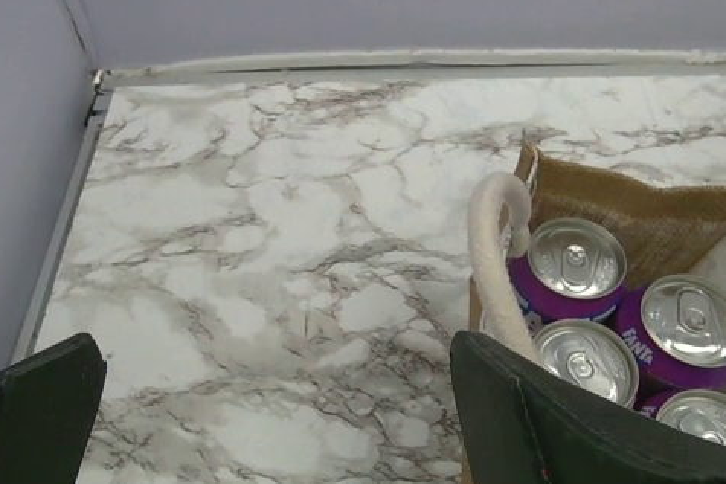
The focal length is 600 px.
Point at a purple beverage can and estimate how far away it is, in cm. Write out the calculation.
Location: (568, 277)
Edge pixels: (558, 219), (577, 318)
Size in the image = sqrt((577 - 558)^2 + (318 - 219)^2) = 101 px
Physical size: about 6.0 cm
Depth = focal length * physical size / size in the image = 600 * 6.0 / 101 = 35.6 cm
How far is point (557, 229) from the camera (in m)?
0.345
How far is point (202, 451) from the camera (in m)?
0.415
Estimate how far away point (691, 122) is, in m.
0.524
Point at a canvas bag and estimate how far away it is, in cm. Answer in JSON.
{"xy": [667, 228], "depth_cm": 34.0}
